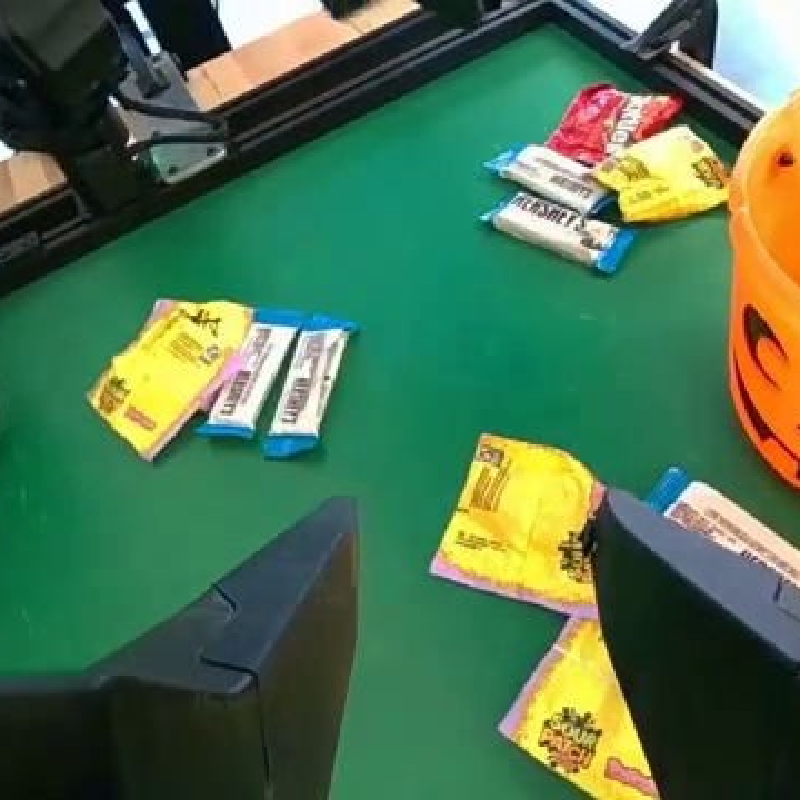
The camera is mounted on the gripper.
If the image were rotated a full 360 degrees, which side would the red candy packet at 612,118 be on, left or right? Right.
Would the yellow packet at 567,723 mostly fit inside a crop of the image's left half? No.
